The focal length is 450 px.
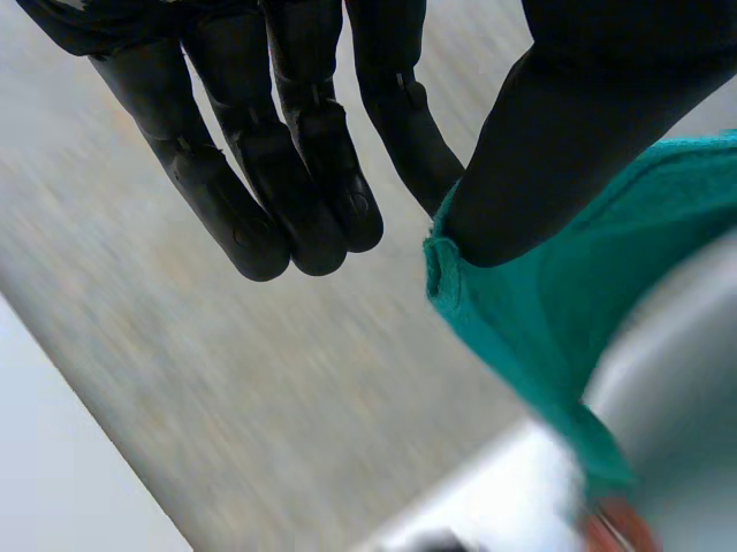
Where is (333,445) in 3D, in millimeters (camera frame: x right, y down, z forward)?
(-44, 200, 544)

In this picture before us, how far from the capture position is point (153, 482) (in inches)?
20.78

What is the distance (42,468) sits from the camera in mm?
504

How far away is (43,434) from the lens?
50.5cm

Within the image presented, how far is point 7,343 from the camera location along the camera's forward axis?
50.2cm

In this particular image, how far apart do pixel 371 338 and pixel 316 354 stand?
69mm

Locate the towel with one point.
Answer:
[552, 311]

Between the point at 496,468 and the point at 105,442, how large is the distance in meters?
0.455

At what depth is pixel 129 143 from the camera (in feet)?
1.692

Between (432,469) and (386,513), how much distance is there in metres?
0.078

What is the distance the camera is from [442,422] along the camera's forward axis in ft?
1.810

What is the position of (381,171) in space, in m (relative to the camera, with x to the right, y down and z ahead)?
(0.015, -0.129, 0.541)

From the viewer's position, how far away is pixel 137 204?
1.706ft

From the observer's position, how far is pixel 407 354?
21.59 inches

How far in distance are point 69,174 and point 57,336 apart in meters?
0.187
